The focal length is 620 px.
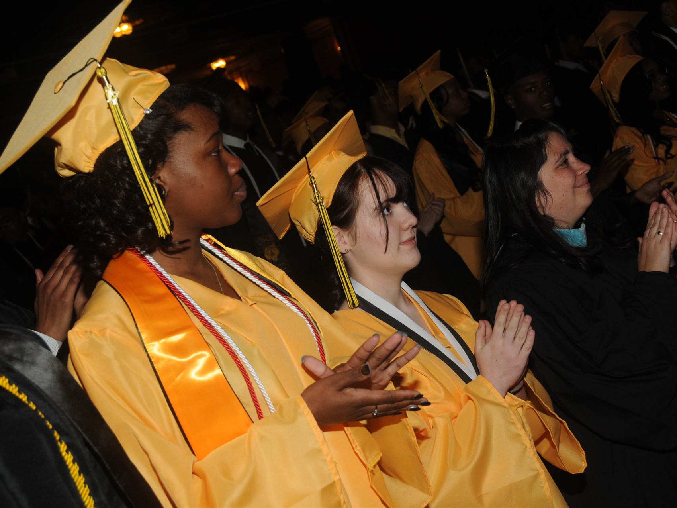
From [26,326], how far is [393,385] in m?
1.23

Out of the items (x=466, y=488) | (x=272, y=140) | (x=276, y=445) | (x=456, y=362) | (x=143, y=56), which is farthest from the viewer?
(x=143, y=56)

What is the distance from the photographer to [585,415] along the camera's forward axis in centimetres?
205

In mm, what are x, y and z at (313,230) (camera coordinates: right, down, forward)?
(-84, -77, 2069)

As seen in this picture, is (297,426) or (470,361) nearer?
(297,426)

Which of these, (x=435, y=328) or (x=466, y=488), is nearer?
(x=466, y=488)

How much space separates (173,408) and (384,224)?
0.98m

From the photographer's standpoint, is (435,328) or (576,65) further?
(576,65)

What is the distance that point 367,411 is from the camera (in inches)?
55.2

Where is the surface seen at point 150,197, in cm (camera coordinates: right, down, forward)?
(-46, -14, 152)

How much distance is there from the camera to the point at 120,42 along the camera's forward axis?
350 inches

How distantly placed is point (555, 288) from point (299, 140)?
9.90 ft

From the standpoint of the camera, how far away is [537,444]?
6.57ft

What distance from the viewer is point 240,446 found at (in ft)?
4.33

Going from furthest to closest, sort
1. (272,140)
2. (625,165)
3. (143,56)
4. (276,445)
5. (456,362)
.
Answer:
(143,56)
(272,140)
(625,165)
(456,362)
(276,445)

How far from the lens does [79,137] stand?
1.51 meters

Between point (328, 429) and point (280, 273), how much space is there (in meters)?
0.57

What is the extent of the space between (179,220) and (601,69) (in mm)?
3667

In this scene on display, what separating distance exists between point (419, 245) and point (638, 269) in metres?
1.77

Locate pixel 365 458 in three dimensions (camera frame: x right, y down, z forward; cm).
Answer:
(6, 49, 148)

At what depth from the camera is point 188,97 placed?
1.69 metres

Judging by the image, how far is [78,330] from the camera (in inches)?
53.6

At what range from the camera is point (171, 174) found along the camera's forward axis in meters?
1.62
